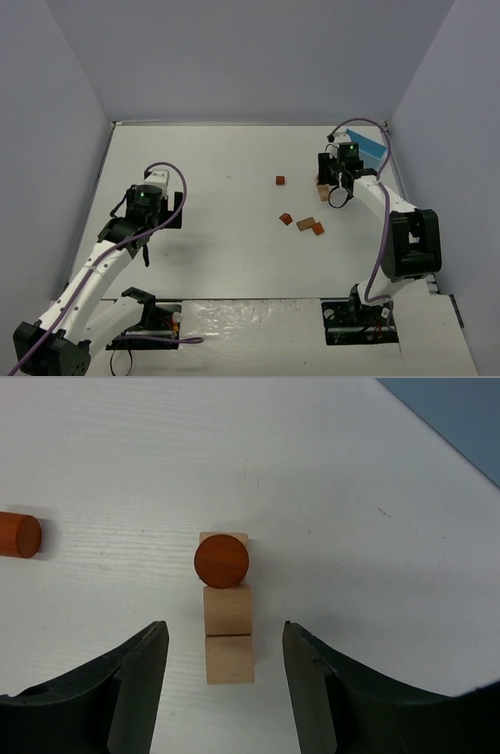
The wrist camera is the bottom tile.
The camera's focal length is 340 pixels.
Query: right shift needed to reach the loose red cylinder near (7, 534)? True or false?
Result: false
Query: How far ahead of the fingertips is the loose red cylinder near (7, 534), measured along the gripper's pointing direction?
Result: about 7.6 centimetres
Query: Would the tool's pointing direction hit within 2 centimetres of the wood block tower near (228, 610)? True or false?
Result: false
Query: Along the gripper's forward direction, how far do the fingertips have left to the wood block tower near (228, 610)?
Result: about 4.0 centimetres
